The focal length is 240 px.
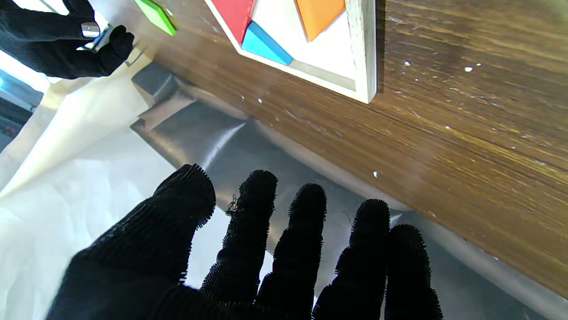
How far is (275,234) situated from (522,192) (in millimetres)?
367

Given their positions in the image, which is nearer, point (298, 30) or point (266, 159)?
point (298, 30)

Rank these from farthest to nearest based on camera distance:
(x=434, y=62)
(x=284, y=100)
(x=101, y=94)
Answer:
(x=101, y=94)
(x=284, y=100)
(x=434, y=62)

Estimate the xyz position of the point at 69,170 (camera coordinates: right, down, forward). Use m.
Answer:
(-0.656, 0.000, 0.754)

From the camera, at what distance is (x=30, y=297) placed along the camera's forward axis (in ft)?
2.01

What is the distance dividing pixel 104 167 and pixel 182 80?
0.35 metres

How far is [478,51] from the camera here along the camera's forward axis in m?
0.12

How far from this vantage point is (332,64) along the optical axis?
192mm

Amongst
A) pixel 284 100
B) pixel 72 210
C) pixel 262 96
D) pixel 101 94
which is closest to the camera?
pixel 284 100

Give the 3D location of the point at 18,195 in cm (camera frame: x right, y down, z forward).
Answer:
(-84.7, 8.4, 77.7)

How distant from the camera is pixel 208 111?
0.66 m

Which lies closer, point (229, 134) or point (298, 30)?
point (298, 30)

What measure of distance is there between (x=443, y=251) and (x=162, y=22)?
56.2 centimetres

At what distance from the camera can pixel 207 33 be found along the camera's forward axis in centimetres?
32.3

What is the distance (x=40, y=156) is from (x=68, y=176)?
0.590 feet

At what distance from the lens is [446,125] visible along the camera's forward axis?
0.17m

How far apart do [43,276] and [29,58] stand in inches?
25.63

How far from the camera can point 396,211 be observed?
0.42 meters

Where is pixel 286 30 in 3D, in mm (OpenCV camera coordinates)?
(7, -109, 190)

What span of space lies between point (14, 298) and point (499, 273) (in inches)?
42.32

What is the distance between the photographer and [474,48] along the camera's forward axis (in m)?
0.12

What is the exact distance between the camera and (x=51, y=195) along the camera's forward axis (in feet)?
2.41

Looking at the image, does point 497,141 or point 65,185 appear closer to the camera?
point 497,141
